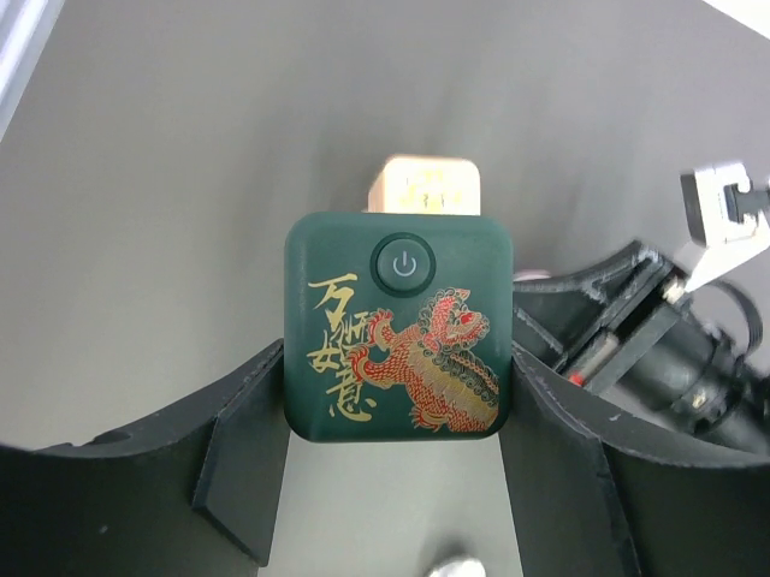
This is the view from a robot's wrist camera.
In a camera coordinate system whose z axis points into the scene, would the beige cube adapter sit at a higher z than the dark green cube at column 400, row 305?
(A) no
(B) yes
(B)

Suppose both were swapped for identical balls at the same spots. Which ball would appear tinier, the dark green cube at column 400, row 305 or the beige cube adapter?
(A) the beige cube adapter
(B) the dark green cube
(A)

